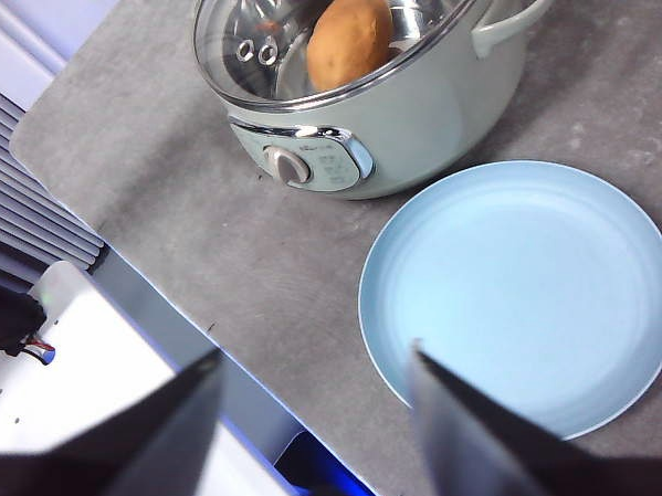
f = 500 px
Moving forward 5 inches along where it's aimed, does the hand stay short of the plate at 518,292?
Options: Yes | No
Yes

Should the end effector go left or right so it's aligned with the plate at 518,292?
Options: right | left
right

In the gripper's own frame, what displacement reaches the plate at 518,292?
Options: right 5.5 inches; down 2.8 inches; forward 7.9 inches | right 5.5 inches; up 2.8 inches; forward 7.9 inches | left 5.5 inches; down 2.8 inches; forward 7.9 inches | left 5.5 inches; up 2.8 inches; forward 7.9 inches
right 5.5 inches; down 2.8 inches; forward 7.9 inches

